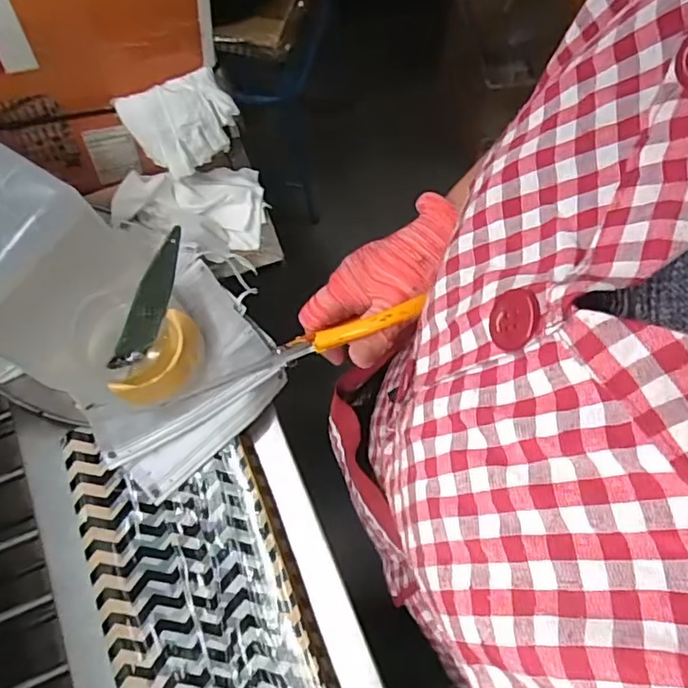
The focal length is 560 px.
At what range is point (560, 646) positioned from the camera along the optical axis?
15.9 cm

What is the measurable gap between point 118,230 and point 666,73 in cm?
49.9

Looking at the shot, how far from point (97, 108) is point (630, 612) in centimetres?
56.0

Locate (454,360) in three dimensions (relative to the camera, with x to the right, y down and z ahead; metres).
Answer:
(0.047, 0.007, 0.240)

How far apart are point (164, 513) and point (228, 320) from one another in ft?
0.58

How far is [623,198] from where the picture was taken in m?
0.21

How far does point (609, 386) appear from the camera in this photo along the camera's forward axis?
17.5cm

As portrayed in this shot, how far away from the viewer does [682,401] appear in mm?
156

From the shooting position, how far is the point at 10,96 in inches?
18.63

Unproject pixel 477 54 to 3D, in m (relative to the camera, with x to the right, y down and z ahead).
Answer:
(0.348, -0.753, 1.453)

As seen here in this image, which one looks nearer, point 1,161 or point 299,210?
point 1,161

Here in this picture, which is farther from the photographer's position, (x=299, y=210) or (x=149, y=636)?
(x=299, y=210)

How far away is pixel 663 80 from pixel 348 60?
1.22 meters

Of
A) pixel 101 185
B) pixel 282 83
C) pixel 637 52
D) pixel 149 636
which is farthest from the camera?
pixel 282 83

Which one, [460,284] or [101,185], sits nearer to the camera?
[460,284]

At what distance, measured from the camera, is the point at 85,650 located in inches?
18.00

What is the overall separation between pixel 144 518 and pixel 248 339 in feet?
0.59

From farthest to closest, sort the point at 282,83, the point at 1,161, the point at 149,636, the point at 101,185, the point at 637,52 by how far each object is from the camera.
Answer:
the point at 282,83 > the point at 101,185 > the point at 149,636 > the point at 1,161 > the point at 637,52

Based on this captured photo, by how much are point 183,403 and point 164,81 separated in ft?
0.98

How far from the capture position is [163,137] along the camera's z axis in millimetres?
526

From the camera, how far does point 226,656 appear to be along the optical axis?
0.45 metres

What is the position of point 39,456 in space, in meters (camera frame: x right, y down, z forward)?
(-0.287, 0.105, 0.525)

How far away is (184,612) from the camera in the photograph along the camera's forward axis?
1.507 ft
